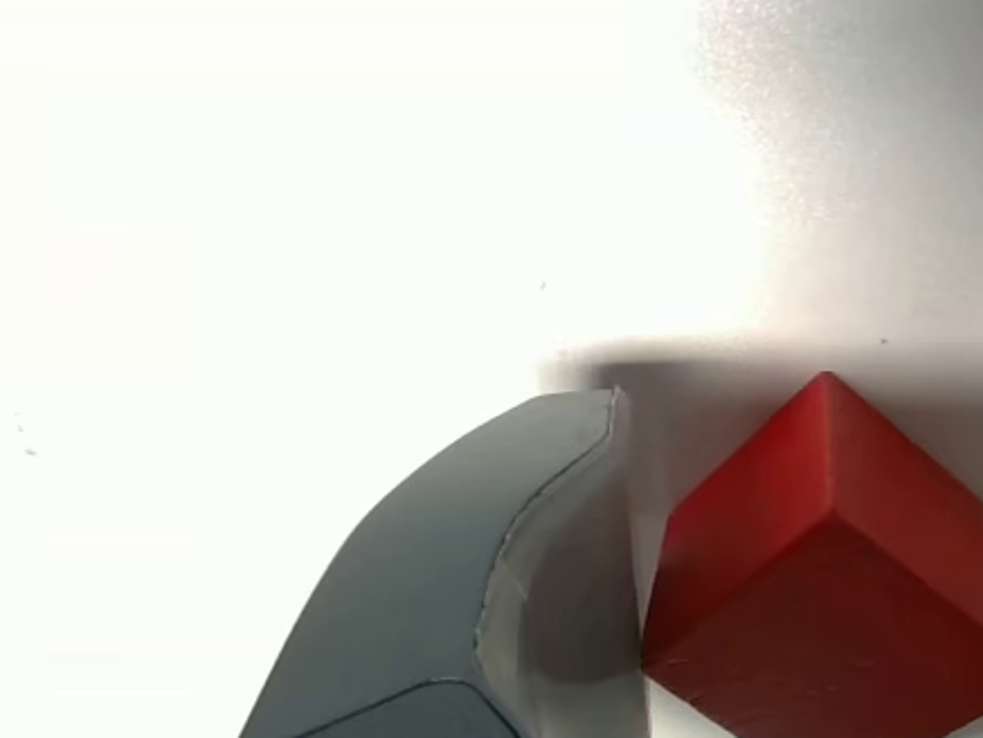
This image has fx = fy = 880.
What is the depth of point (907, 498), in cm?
12.6
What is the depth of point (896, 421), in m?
0.14
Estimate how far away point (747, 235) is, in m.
0.13
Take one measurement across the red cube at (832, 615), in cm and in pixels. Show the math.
True span ≈ 5.5 cm
Opposite edges: (723, 725), (961, 487)
Span in pixels = √((961 − 723)² + (725 − 487)²) = 337 px
